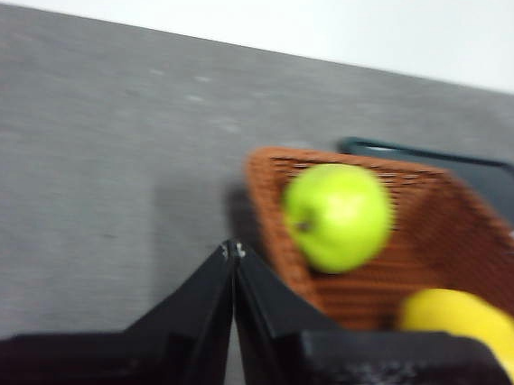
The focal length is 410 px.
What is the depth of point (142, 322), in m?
0.084
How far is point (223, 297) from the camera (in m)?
0.105
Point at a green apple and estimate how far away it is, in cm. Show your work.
Location: (337, 215)
Opposite edges: (309, 166), (369, 260)
Span in pixels = sqrt((369 - 309)^2 + (260 - 166)^2) = 112 px
Physical span ≈ 7.2 cm
Distance from the camera = focal length * physical span / span in pixels = 410 * 7.2 / 112 = 26.4 cm
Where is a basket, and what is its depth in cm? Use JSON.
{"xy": [443, 234], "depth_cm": 33.3}
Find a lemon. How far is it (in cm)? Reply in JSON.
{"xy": [461, 317], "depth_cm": 21.5}
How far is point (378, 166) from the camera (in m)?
0.339
